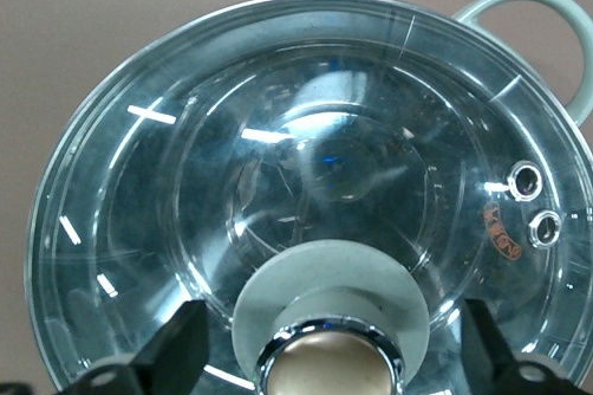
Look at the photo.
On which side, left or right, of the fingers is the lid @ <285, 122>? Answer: Left.
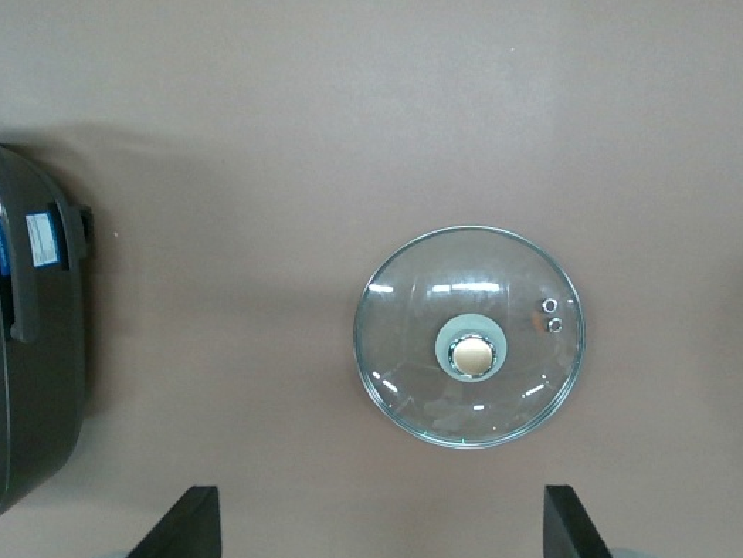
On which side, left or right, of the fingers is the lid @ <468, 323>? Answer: Right.
